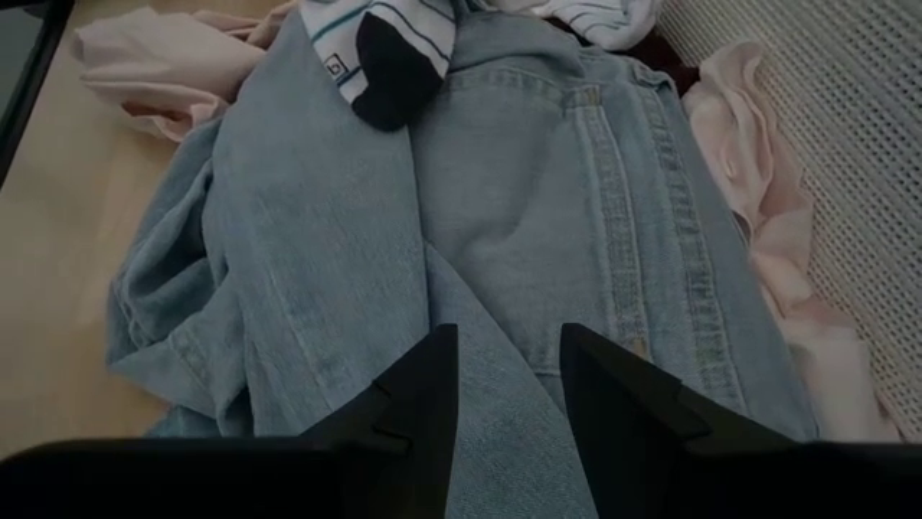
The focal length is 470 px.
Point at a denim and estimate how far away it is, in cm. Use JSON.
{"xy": [523, 216], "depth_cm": 19.7}
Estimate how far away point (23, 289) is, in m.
0.274
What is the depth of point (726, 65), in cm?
22.6
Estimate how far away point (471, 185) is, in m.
0.203
